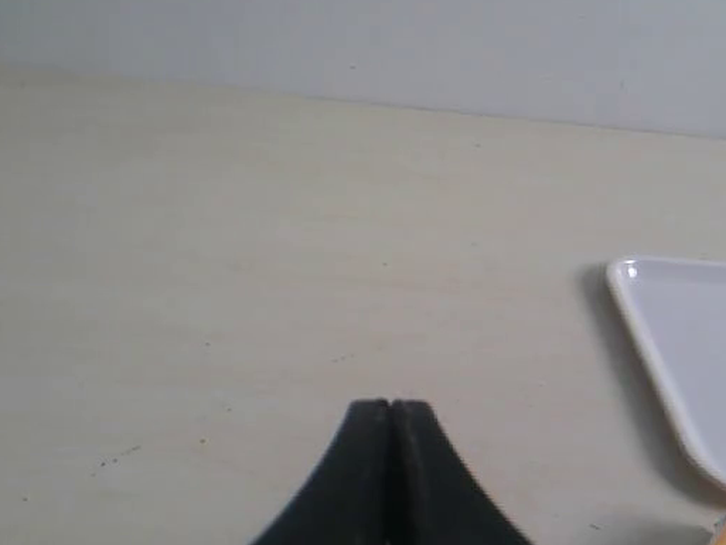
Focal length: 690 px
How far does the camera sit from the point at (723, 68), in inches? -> Roughly 24.8 inches.
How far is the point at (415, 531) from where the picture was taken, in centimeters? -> It's roughly 7.8 centimeters from the lens.
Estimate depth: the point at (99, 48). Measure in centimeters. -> Looks like 64.9 centimeters.
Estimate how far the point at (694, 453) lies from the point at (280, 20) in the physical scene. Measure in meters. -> Somewhere around 0.485 meters.
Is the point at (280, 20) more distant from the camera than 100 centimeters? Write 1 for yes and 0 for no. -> 0
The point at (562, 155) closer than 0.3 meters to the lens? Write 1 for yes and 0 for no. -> 0
